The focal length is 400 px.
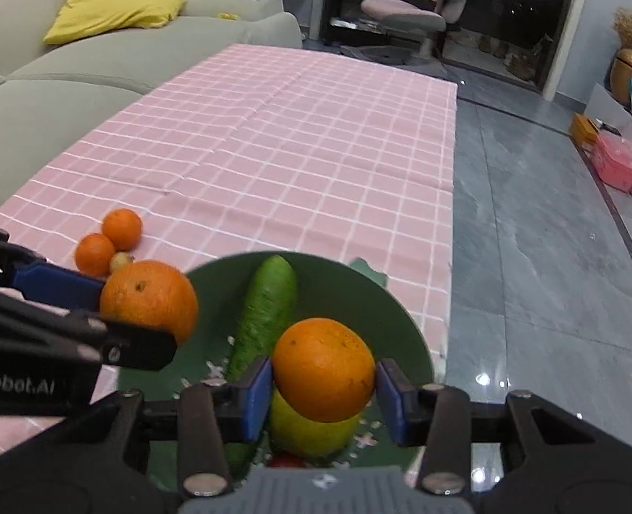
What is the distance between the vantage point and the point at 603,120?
187.6cm

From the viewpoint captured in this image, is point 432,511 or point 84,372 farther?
point 84,372

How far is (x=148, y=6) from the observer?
3.547 feet

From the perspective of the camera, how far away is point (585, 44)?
6.538 ft

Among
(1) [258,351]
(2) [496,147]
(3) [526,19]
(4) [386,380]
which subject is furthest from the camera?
(3) [526,19]

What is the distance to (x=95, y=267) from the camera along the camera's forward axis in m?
0.35

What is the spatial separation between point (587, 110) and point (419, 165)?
7.716ft

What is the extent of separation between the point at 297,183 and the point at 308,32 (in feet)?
7.96

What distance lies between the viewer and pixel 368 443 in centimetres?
26.9

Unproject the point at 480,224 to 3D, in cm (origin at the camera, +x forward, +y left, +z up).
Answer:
(118.6, -50.8, 10.2)

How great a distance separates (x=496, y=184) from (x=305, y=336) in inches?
56.64

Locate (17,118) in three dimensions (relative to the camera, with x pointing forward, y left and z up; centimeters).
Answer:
(62.2, 60.5, 28.6)

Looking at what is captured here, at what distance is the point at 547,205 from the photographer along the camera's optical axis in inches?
51.92

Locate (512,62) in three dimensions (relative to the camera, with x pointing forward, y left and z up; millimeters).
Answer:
(2785, -1597, 1617)

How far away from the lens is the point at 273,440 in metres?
0.25

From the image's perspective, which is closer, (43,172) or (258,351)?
(258,351)

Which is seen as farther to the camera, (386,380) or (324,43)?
(324,43)

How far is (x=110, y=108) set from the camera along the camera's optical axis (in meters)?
0.69

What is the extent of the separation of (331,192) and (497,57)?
3483mm

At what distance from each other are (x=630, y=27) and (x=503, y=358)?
2255 millimetres

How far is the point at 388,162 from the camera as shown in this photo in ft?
1.87

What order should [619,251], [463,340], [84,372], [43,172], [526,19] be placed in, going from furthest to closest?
[526,19]
[619,251]
[463,340]
[43,172]
[84,372]

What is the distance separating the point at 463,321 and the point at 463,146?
944 mm
